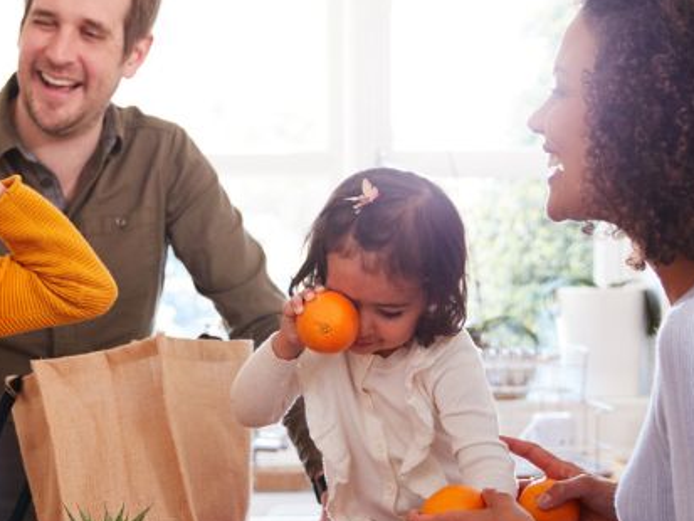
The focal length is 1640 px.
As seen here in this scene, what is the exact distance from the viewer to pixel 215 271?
237cm

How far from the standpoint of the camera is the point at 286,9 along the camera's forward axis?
4099mm

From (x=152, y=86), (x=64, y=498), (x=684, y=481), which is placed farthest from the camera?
(x=152, y=86)

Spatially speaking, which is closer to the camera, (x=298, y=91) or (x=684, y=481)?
(x=684, y=481)

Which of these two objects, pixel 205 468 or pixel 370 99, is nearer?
pixel 205 468

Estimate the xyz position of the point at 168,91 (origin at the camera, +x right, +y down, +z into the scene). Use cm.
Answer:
(-44, -42, 404)

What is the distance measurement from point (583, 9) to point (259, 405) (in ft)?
2.16

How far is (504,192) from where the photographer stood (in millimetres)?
4139

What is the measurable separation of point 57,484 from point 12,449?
0.50 meters

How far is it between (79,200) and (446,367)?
649 mm

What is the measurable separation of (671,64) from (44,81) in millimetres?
1089

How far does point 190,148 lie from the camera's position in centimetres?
242

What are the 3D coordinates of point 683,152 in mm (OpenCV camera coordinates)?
(277, -90, 1377)

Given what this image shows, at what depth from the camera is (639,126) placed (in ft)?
4.58

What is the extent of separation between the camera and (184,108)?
13.3 ft

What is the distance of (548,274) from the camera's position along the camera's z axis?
4152mm

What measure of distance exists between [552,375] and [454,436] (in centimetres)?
199

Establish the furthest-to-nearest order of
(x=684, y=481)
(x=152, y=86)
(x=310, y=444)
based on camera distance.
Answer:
1. (x=152, y=86)
2. (x=310, y=444)
3. (x=684, y=481)

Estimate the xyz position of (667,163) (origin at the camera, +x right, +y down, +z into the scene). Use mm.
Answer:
(266, -80, 1385)

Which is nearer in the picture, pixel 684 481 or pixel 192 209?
pixel 684 481

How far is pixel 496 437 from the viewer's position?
6.36 ft

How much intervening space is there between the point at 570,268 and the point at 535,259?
0.31 ft

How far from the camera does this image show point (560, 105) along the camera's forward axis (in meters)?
1.50
